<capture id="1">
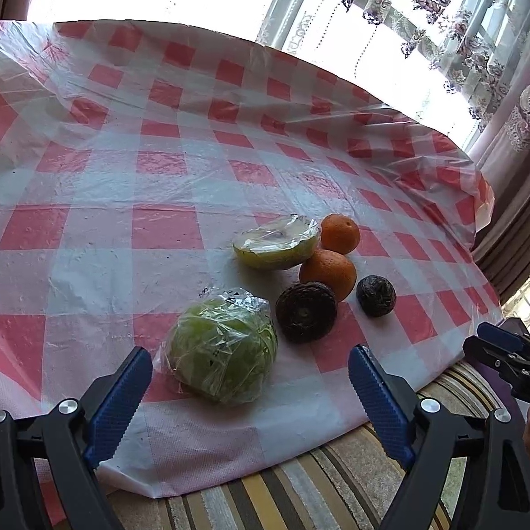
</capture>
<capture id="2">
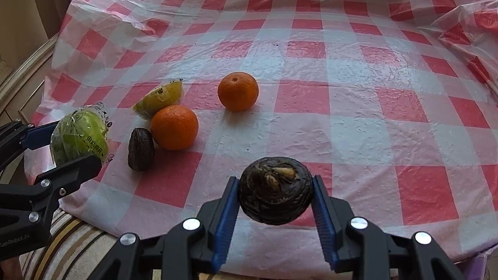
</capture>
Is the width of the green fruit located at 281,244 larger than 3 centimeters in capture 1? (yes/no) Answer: Yes.
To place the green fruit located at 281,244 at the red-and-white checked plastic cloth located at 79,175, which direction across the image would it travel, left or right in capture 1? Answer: left
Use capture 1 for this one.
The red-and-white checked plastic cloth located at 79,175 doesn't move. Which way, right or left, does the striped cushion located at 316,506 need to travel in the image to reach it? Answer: left
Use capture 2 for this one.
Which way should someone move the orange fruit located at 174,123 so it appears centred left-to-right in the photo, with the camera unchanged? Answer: right
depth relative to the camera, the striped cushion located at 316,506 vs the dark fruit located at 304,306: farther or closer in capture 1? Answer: closer
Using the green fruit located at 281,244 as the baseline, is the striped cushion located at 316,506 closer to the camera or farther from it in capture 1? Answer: closer
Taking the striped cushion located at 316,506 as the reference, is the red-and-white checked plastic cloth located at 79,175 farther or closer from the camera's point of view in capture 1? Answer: farther
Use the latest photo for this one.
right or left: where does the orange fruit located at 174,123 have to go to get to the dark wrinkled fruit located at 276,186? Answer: right
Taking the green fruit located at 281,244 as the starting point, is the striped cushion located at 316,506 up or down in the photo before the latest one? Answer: down
